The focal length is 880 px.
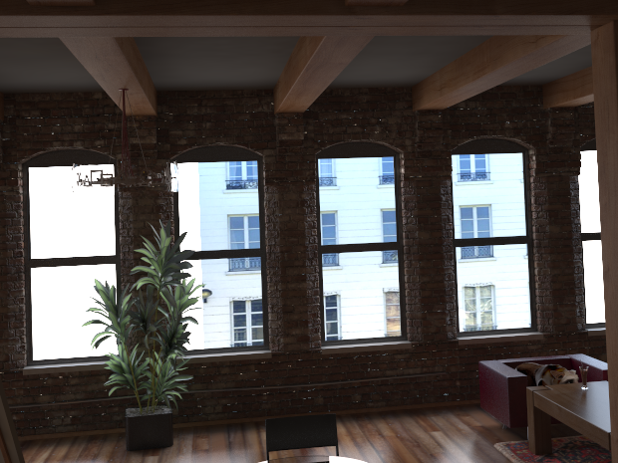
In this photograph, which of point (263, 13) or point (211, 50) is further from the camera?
point (211, 50)

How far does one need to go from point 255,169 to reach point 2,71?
9.21 feet

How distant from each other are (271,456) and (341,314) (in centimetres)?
202

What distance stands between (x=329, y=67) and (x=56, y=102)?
3810 millimetres

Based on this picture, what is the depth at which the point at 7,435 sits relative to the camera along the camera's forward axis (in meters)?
4.36

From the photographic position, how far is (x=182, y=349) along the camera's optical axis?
835 cm

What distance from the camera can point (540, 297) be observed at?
957 cm

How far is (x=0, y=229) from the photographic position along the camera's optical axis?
8.88 m

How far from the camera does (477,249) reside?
959 cm

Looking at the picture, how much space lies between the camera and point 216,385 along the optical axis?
9.14m

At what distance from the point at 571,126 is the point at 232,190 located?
3.68 m

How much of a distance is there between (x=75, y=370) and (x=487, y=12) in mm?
6143

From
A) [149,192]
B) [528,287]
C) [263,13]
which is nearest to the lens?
[263,13]

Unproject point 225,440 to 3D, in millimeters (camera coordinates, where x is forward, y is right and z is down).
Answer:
(8495, -770, 1949)

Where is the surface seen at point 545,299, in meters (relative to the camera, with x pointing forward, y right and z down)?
(9.55, 2.58, 0.74)

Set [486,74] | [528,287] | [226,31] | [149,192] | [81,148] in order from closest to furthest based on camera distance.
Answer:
[226,31], [486,74], [149,192], [81,148], [528,287]

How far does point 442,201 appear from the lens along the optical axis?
30.7 ft

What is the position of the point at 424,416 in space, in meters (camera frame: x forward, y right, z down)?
(8.99, 1.16, 1.86)

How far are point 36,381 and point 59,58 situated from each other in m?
3.52

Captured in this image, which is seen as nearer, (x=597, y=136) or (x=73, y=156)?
(x=597, y=136)

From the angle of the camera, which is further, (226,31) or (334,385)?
(334,385)

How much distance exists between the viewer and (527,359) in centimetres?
851

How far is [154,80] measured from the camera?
8.24 meters
